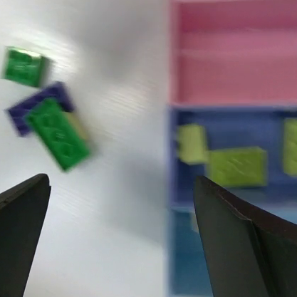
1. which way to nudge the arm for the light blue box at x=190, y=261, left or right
right
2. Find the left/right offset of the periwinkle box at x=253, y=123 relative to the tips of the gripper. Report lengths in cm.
right by 11.9 cm
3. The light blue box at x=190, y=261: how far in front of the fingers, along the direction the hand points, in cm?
0.6 cm
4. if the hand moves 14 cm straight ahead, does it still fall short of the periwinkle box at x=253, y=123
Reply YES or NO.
NO
